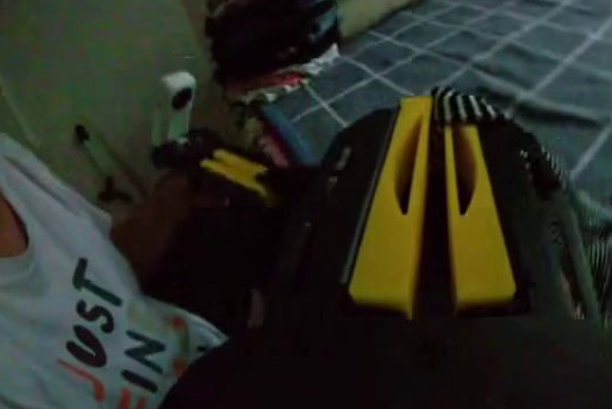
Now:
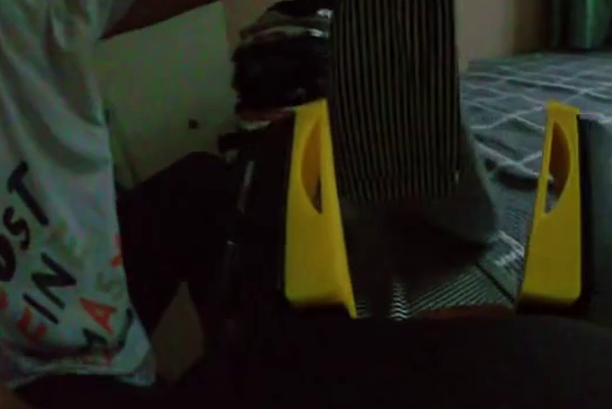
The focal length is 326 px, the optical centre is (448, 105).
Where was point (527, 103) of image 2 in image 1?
[515, 21]
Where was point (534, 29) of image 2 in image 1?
out of view
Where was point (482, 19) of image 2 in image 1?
out of view
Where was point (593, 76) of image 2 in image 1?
out of view
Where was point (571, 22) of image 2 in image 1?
out of view
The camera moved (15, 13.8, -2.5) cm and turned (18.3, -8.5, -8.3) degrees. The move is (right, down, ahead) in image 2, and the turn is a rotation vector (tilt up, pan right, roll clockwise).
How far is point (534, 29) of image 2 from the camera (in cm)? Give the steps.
In image 1: out of view, so can't triangulate
Estimated depth ≈ 291.4 cm
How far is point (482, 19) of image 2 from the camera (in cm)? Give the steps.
In image 1: out of view, so can't triangulate
Estimated depth ≈ 264.8 cm
